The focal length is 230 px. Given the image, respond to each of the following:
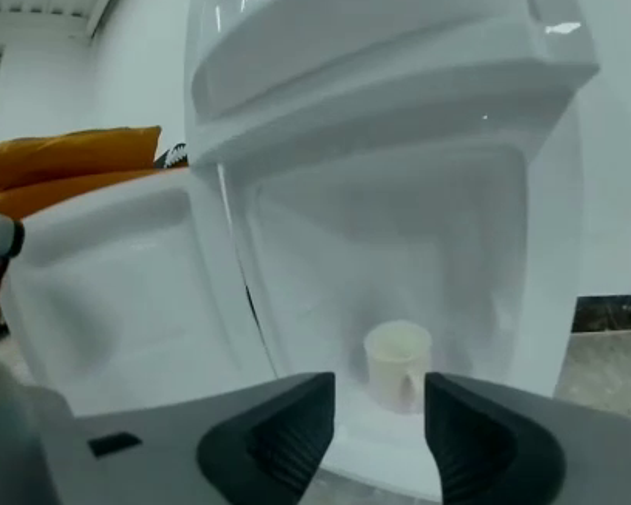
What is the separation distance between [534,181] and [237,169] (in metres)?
0.246

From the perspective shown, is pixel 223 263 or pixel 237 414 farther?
pixel 223 263

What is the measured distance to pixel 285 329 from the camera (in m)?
0.275

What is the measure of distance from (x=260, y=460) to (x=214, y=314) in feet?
0.745

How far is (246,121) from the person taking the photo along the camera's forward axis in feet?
0.541

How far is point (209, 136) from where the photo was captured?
19.2 centimetres

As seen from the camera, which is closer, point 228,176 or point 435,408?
point 435,408

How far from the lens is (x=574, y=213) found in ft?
0.300

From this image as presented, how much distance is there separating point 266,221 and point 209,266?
0.248 ft

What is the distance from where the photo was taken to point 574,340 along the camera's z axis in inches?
11.75

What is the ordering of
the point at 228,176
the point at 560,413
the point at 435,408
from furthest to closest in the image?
1. the point at 228,176
2. the point at 435,408
3. the point at 560,413

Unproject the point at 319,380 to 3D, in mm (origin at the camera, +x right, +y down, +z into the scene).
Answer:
(0, 51, 87)

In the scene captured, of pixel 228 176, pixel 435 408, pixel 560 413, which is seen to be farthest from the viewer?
pixel 228 176

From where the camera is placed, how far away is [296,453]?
68 mm

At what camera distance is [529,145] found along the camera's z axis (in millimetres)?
93

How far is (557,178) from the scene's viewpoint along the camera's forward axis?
0.087 m

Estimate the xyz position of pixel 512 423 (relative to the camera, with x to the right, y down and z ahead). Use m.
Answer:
(0.051, 0.048, 0.039)

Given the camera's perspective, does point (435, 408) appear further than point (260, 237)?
No

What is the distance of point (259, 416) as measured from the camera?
59mm

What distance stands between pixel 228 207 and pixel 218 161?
4.6cm

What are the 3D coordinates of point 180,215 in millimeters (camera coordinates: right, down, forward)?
(-138, -37, 232)

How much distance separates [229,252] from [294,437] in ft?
0.674

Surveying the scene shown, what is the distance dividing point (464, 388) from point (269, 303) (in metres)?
0.224
